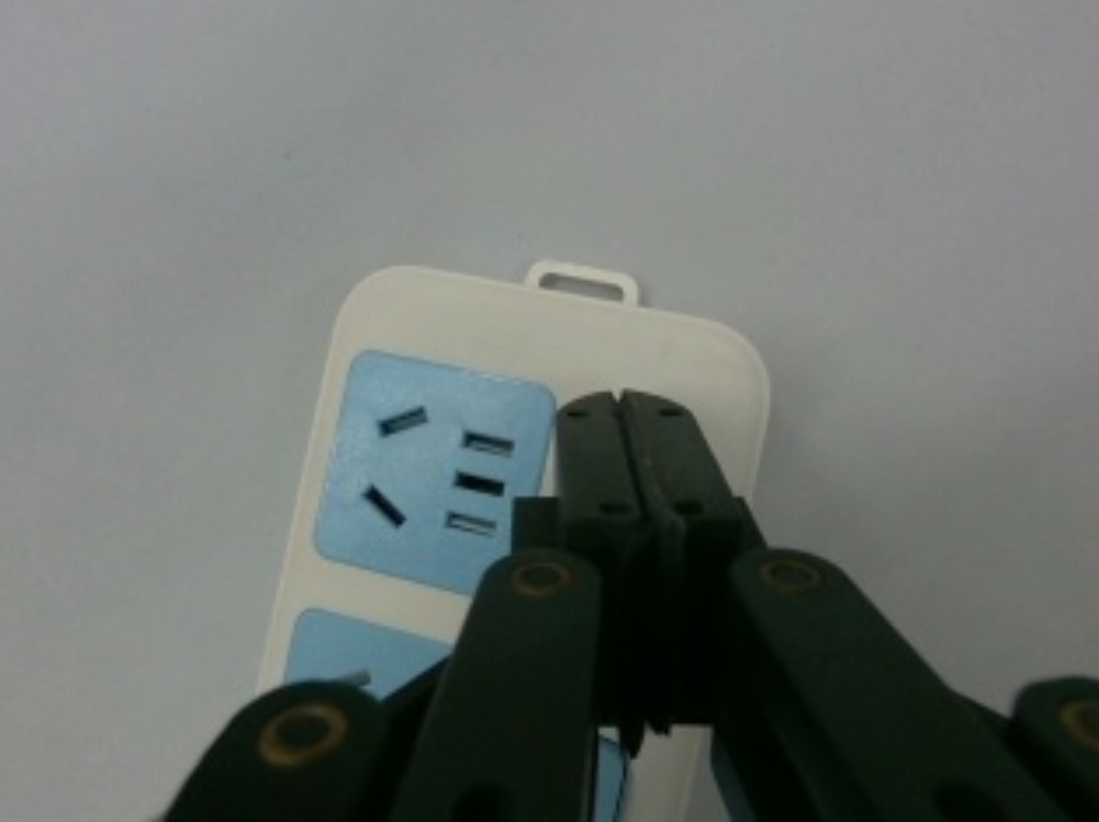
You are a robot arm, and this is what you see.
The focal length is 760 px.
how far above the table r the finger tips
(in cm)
Approximately 3.3 centimeters.
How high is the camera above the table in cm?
Approximately 14.6 centimeters.
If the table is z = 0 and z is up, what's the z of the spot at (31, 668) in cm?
Approximately 0.0 centimeters.
